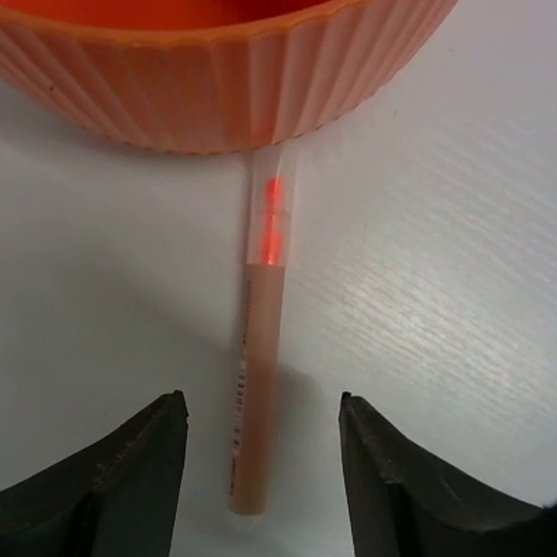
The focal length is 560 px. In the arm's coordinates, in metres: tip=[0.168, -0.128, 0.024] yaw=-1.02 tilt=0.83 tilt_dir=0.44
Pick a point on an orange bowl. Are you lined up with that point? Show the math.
Orange bowl: pixel (160, 73)
Going straight down, the gripper lands at: (254, 396)
Offset right in the picture ≈ -0.019 m
Offset up in the picture ≈ 0.068 m
Picture right, in the arm's axes = (cos(yaw), sin(yaw)) = (cos(-1.02), sin(-1.02)) = (0.523, -0.852)
Picture up, in the arm's axes = (-sin(yaw), cos(yaw)) = (0.852, 0.523)
Move = offset right × picture right + offset up × picture up = -0.019 × (0.523, -0.852) + 0.068 × (0.852, 0.523) = (0.048, 0.052) m
New position = tip + move = (0.168, -0.128) + (0.048, 0.052) = (0.216, -0.076) m
Length of the move = √(0.048² + 0.052²) = 0.071 m
Lined up (within 0.02 m)? 0.071 ≥ 0.02, so no
